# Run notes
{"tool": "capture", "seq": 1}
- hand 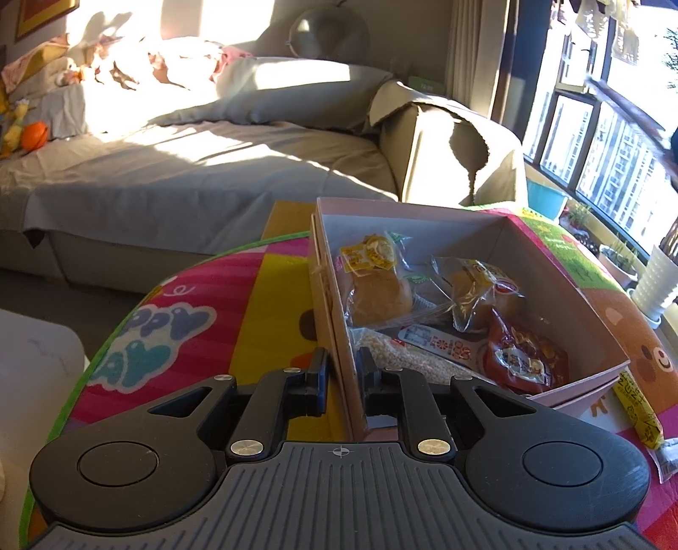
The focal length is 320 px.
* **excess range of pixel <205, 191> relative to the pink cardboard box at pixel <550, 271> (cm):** 42
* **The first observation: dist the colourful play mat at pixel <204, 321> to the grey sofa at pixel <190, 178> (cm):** 56
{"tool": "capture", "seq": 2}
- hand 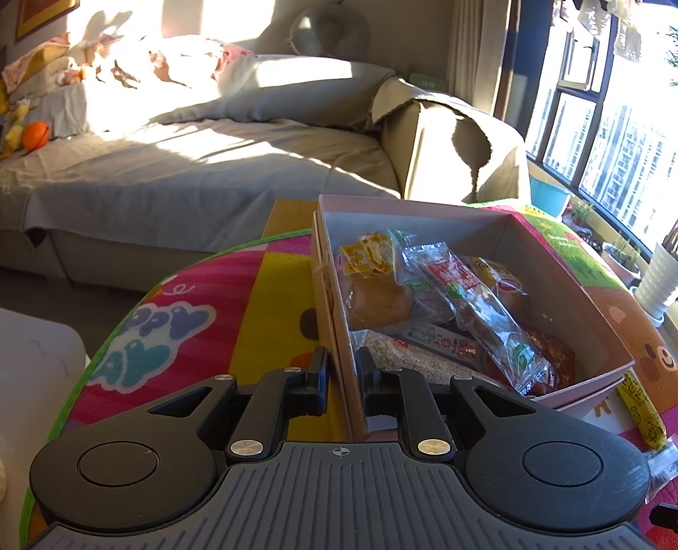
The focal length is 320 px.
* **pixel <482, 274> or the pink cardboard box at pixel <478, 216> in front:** pixel <482, 274>
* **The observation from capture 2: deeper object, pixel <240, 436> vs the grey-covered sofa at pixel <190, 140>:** grey-covered sofa at pixel <190, 140>
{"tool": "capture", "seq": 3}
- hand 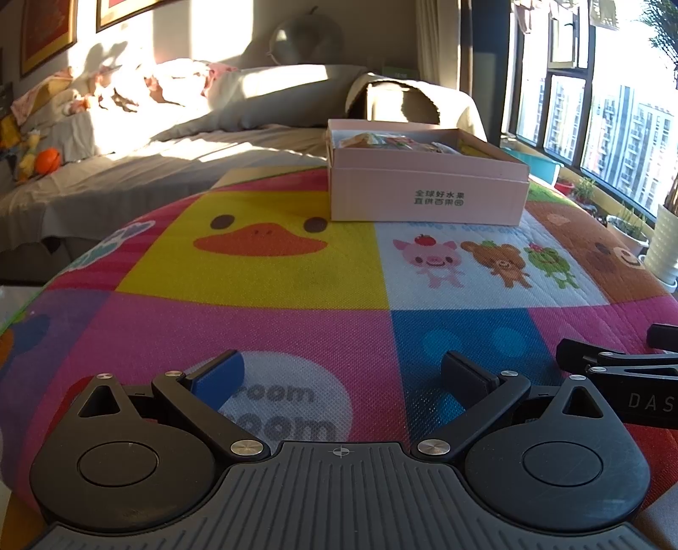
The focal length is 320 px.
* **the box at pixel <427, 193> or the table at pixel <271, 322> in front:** table
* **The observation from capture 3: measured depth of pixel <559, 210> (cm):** 33
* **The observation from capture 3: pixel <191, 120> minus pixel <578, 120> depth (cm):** -90
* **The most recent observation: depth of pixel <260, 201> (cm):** 33
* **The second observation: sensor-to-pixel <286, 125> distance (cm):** 99
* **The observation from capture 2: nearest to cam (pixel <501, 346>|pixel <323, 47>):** pixel <501, 346>
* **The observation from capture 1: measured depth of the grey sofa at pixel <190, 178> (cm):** 65
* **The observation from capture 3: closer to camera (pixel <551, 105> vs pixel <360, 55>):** pixel <360, 55>
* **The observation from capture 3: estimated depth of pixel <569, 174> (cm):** 216
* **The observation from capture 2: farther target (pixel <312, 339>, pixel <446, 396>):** pixel <312, 339>
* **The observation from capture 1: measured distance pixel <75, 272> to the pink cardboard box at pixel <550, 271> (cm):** 118
